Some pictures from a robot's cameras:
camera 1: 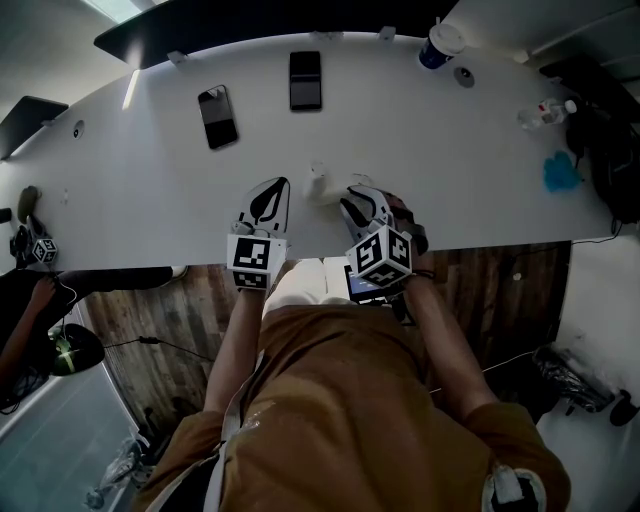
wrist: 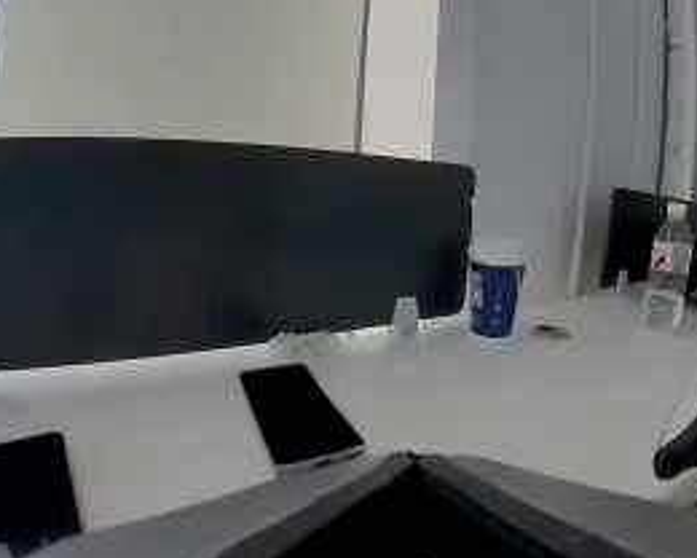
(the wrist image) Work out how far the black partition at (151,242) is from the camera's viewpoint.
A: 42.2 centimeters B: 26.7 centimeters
A
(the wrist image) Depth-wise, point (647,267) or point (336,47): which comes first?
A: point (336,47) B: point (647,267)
A
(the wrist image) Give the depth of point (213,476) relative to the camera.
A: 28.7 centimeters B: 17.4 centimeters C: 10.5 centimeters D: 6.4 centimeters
A
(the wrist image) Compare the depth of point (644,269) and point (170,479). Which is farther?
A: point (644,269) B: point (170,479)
A
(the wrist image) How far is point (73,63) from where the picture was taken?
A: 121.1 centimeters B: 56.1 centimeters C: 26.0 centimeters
B
